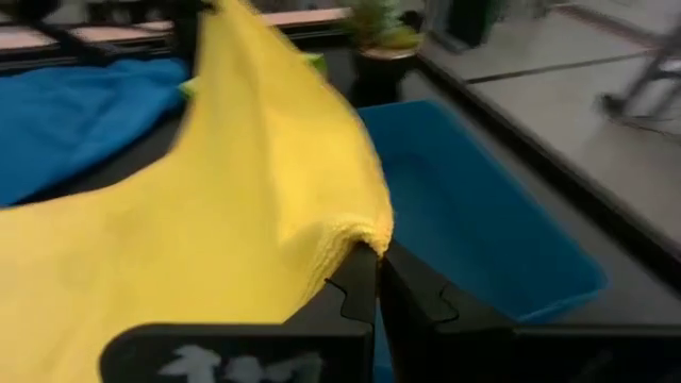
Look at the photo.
How much distance separates the camera from the point at (664, 61)?
A) 201.1 centimeters
B) 118.0 centimeters
A

Please tell me the depth of the point at (411, 57) as seen from the camera.
A) 49.2 centimeters
B) 96.4 centimeters
C) 188.6 centimeters
A

Please compute the straight-line distance between the point at (115, 252) and the point at (110, 63).
A) 19.0 centimeters
B) 35.7 centimeters
B

Say the depth of the point at (529, 115).
A) 205.4 centimeters
B) 114.2 centimeters
A

Estimate the camera's range to the point at (184, 39).
A) 15.3 centimeters
B) 23.2 centimeters
C) 53.3 centimeters
D) 35.1 centimeters
C

How far off is the point at (110, 63) from whoever took this picture?
A) 76.7 centimeters
B) 33.4 centimeters
C) 22.0 centimeters
D) 50.6 centimeters
D

What is the distance between the camera and the point at (629, 143)?
A) 197.5 centimeters
B) 62.6 centimeters
C) 111.2 centimeters
D) 350.8 centimeters
A

The point at (411, 57) to the point at (629, 143), how far?
A) 1130.1 centimeters
B) 215.3 centimeters
C) 374.2 centimeters
D) 650.3 centimeters
B

